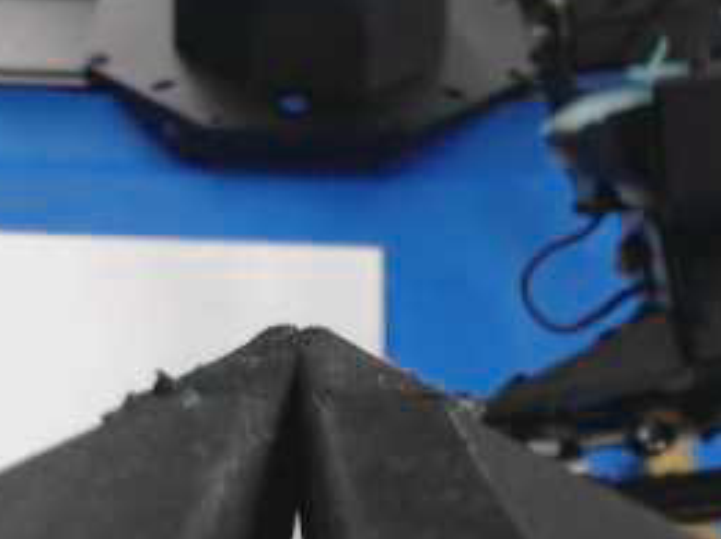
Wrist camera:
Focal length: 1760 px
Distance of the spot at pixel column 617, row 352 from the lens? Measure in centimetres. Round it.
44 cm.
